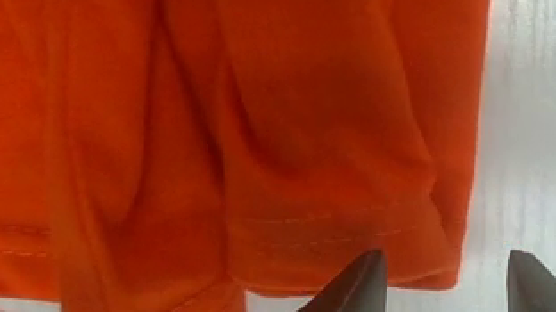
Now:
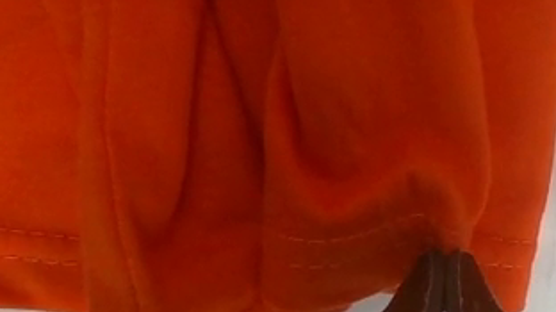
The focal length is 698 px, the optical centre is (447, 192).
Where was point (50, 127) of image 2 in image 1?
[19, 132]
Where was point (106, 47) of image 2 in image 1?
[66, 59]
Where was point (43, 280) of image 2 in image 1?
[17, 271]
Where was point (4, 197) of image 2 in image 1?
out of view
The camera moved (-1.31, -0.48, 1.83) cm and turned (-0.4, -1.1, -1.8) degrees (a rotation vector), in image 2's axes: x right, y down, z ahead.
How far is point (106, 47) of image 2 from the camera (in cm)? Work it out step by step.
Same point in image 1: (66, 59)
Lens distortion: small
With the camera's turn undone = (66, 59) rotated by (0.4, 1.1, 1.8) degrees = (87, 44)
Shift in x = 87 - 106 = -19 px
Pixels from centre = 87 - 447 = -360 px
Depth = (focal length · move right - pixels from centre · move ahead) / shift = (698 · (-1.31) - (-360) · 1.83) / (-19) = (-914.38 - (-658.8)) / (-19) = -255.58 / (-19) = 13.5 cm
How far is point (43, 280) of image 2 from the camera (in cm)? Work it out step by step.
Same point in image 1: (17, 271)
Lens distortion: small
With the camera's turn undone = (17, 271) rotated by (0.4, 1.1, 1.8) degrees = (33, 252)
Shift in y = 252 - 280 = -28 px
Pixels from centre = 252 - 192 = 60 px
Depth = (focal length · move down - pixels from centre · move ahead) / shift = (698 · (-0.48) - 60 · 1.83) / (-28) = (-335.04 - 109.8) / (-28) = -444.84 / (-28) = 15.9 cm
